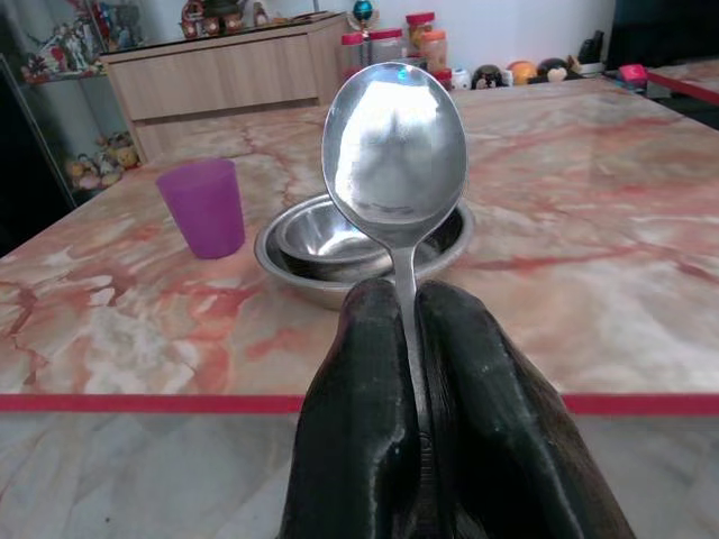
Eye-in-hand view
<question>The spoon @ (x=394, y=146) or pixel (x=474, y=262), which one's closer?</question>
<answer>Pretty sure it's the spoon @ (x=394, y=146).</answer>
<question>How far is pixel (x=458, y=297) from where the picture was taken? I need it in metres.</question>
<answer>It's about 0.084 metres away.</answer>
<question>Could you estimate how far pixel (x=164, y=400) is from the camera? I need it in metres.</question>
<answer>Depth: 0.296 metres.</answer>
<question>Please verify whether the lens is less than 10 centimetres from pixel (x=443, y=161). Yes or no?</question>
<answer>no</answer>
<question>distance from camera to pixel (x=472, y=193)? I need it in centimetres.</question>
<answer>Close to 50.5 centimetres.</answer>
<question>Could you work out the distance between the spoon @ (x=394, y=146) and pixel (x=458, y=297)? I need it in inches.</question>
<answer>I'd say 2.3 inches.</answer>
